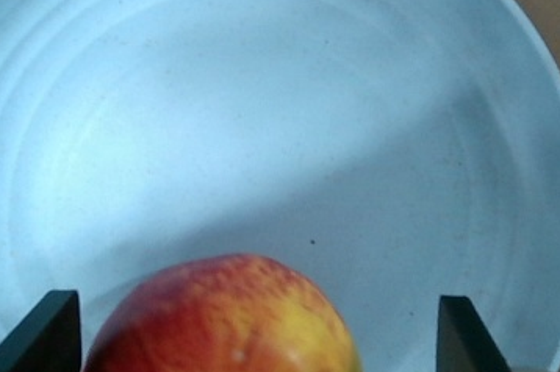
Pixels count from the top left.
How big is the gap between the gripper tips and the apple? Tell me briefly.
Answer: Distance from the fingertips to the apple: 3.2 centimeters.
